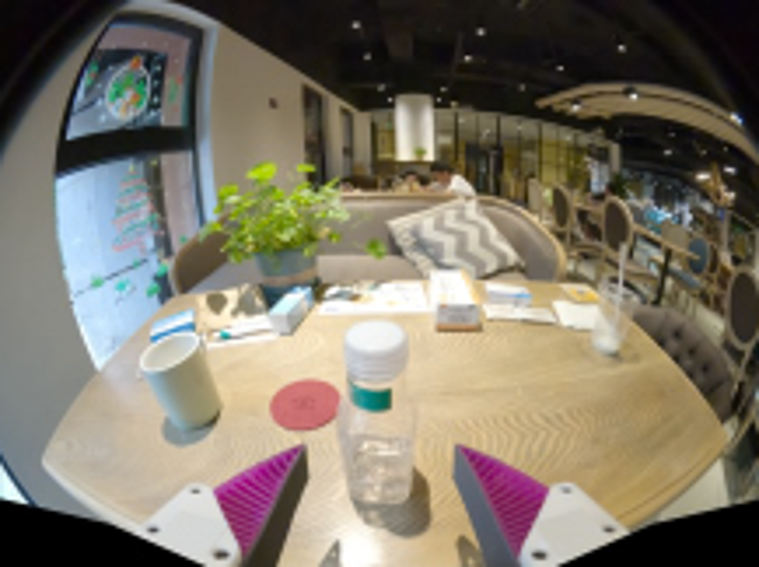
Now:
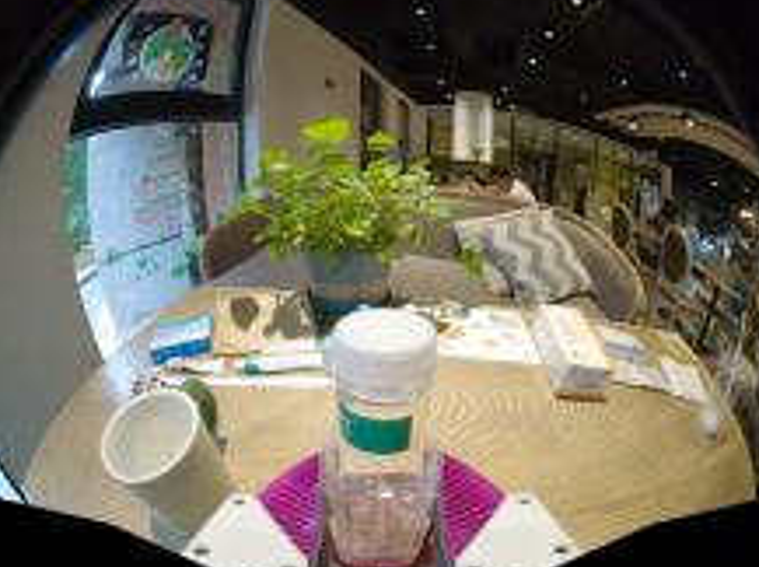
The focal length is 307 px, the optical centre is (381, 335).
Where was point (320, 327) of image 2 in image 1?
[269, 305]
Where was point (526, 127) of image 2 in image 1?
[469, 122]
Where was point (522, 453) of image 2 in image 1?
hidden
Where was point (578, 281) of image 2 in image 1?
[505, 258]
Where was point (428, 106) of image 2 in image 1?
[371, 112]
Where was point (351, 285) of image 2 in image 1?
[288, 275]
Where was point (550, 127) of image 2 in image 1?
[493, 119]
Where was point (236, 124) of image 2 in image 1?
[191, 152]
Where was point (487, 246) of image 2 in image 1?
[418, 239]
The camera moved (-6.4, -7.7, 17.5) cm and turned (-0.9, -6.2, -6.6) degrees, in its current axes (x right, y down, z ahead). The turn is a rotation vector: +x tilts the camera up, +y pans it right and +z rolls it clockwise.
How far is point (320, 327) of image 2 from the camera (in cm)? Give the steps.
In image 1: (269, 305)
Lens distortion: small
Corrected for the turn = (269, 305) rotated by (0.9, 6.2, 6.6) degrees = (309, 291)
Disparity in y = 291 - 327 = -36 px
Pixels from centre = 291 - 335 = -44 px
Depth = (focal length · move down - pixels from centre · move ahead) / disparity = (307 · (-7.7) - (-44) · 17.5) / (-36) = (-2363.9 - (-770)) / (-36) = -1593.9 / (-36) = 44.3 cm
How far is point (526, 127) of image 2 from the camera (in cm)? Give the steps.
In image 1: (469, 122)
Lens distortion: too large to triangulate
Depth by eye ≈ 436.4 cm
